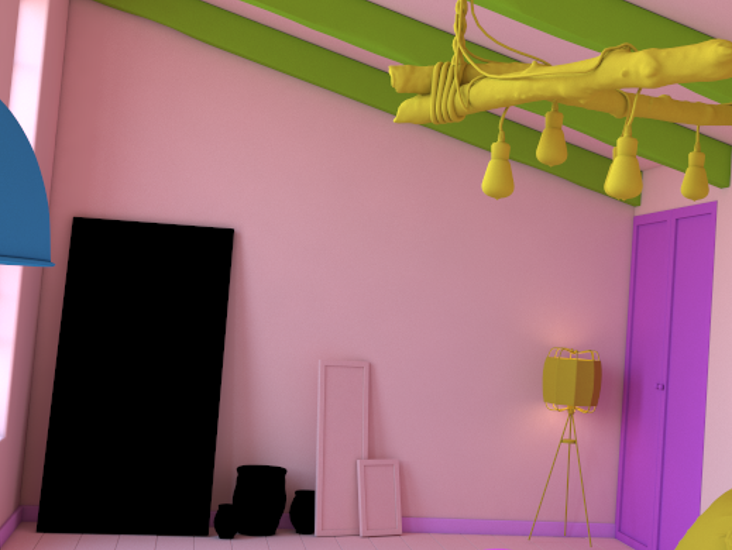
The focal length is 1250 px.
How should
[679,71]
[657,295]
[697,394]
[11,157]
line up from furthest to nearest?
[657,295], [697,394], [679,71], [11,157]

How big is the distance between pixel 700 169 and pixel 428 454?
5681 mm

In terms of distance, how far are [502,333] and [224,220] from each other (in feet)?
7.59

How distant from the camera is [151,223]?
9425 mm

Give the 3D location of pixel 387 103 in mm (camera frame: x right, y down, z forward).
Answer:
(163, -1316, 9597)

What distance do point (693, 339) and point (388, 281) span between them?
2412 mm

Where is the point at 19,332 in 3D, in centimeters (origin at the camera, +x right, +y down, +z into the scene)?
(-223, 36, 844)

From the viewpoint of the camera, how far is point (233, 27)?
946 centimetres

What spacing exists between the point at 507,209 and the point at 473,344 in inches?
43.4

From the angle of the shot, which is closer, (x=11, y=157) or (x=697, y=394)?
(x=11, y=157)

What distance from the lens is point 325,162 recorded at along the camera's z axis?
966 cm

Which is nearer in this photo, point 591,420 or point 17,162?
point 17,162

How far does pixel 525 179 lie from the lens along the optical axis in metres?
9.87

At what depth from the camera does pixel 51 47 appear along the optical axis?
28.5 feet

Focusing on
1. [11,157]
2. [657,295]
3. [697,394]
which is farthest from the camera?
[657,295]

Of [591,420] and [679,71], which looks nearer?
[679,71]

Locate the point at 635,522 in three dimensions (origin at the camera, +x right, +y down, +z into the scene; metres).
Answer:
(2.06, 1.90, 9.52)

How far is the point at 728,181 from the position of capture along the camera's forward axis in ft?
26.7

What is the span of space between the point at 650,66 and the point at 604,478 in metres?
7.03

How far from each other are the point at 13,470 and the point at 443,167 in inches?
149

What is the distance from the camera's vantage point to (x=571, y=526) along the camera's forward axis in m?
9.84

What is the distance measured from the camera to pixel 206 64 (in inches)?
376

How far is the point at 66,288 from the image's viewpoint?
9252mm
